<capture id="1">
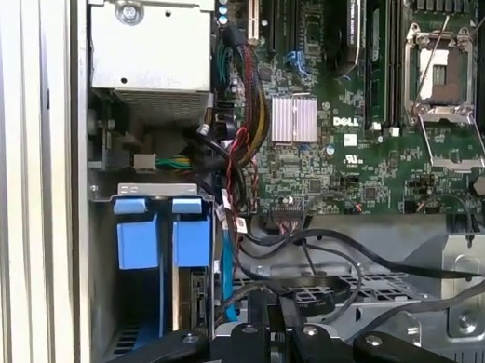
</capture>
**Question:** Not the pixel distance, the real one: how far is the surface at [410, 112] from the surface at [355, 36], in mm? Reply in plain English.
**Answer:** The distance is about 124 mm.

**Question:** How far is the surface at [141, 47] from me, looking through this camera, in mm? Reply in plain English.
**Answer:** Around 197 mm.

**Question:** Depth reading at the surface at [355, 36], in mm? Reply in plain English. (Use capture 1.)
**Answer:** Roughly 294 mm from the viewpoint.

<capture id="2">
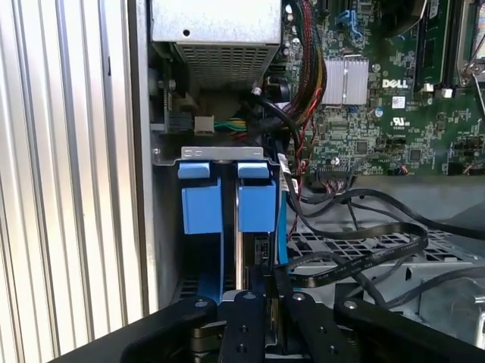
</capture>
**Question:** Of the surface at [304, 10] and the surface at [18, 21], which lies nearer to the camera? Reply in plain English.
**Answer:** The surface at [304, 10], by the look of it.

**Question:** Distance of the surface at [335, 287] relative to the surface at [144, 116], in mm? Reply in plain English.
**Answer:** Just about 193 mm.

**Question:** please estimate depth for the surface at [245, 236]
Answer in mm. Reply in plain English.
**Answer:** Depth: 177 mm.

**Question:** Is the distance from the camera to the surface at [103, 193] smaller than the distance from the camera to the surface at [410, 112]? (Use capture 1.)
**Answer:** Yes.

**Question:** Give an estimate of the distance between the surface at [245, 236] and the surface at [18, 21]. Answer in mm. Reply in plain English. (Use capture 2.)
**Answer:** Looks like 306 mm.

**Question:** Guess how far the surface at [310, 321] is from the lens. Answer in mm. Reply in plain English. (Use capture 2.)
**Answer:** The depth is 88 mm.

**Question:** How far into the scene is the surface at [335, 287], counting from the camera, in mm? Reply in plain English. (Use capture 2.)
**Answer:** It's about 240 mm away.

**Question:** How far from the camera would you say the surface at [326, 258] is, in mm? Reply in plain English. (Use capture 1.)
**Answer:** About 378 mm.

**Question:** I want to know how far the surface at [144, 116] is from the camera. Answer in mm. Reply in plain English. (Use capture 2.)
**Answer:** Estimated at 147 mm.

